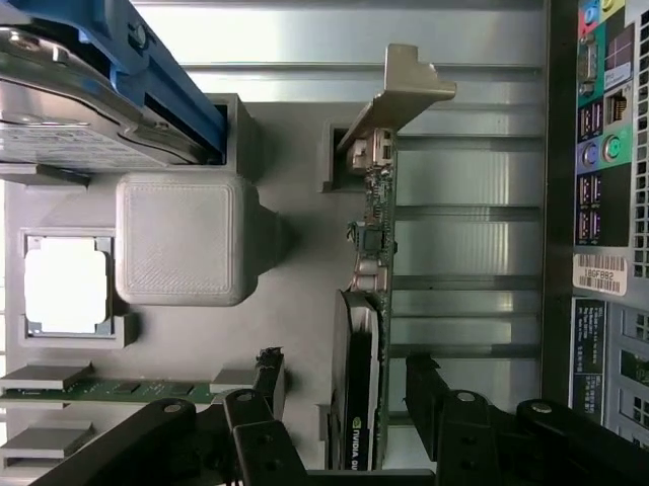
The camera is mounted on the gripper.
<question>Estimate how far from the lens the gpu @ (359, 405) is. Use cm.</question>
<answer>About 14.8 cm.</answer>
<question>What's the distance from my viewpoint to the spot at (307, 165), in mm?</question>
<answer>About 222 mm.</answer>
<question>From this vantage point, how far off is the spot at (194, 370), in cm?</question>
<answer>About 22.4 cm.</answer>
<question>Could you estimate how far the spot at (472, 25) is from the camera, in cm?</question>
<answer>About 22.2 cm.</answer>
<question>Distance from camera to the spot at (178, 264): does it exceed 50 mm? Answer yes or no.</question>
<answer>Yes.</answer>
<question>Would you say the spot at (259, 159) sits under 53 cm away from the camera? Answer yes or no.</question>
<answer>Yes.</answer>
